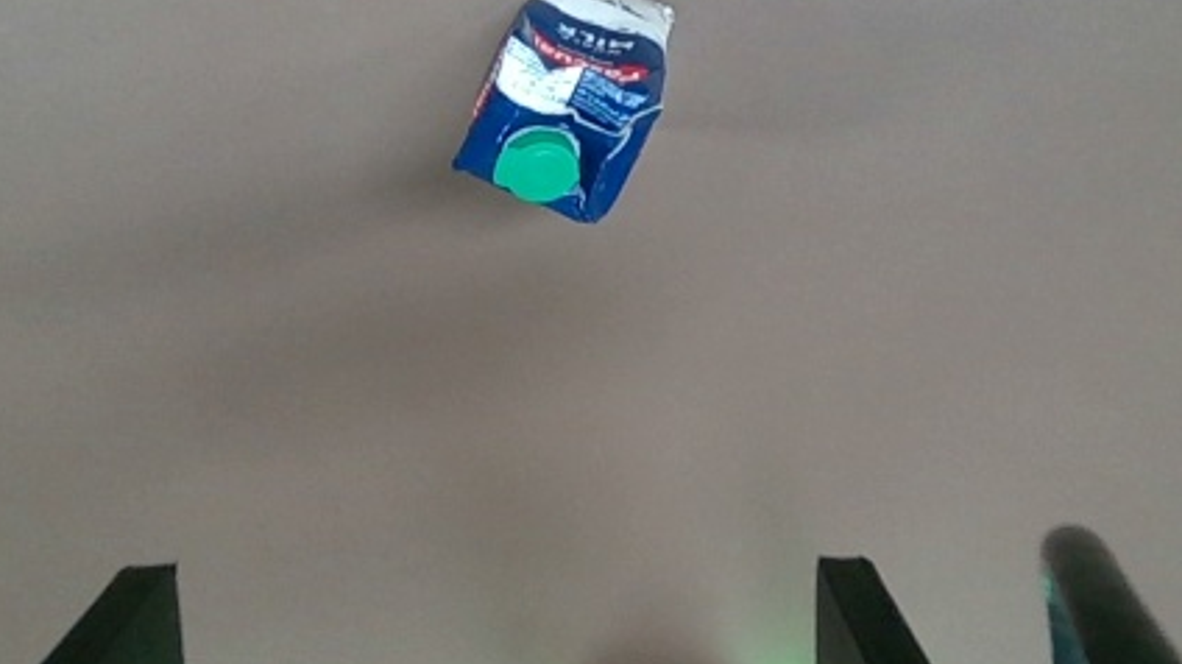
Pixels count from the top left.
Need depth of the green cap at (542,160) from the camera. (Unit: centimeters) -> 44.9
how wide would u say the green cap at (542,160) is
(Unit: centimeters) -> 3.5
